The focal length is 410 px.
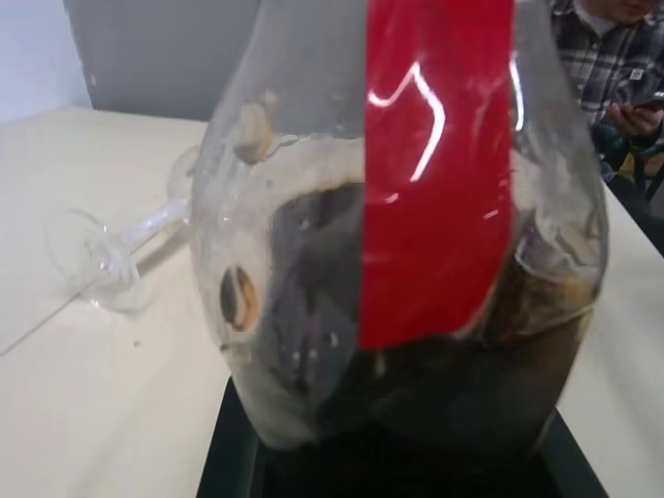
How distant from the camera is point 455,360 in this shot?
0.093 m

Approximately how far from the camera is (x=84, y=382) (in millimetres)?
215

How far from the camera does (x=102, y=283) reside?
285 millimetres

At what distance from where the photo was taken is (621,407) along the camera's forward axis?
20.2cm

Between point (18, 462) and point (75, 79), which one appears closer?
point (18, 462)

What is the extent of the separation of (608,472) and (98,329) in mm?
276

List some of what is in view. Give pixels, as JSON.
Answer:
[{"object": "person", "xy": [612, 62]}, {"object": "wine glass", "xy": [115, 254]}, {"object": "dark brown drink", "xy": [312, 281]}]

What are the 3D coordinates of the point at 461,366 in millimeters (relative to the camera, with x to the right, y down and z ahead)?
(28, 27, 93)

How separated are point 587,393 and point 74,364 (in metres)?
0.273

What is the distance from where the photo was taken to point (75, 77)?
31.51 inches

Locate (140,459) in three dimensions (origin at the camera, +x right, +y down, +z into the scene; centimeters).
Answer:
(-8.6, 9.4, 18.0)

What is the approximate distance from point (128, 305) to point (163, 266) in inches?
1.68

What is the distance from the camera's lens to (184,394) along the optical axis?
0.687ft

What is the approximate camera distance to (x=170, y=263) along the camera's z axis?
305 millimetres

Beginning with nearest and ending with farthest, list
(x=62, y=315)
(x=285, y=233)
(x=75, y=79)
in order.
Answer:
(x=285, y=233), (x=62, y=315), (x=75, y=79)

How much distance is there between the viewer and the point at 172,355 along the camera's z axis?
23.3cm

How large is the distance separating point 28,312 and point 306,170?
0.202m
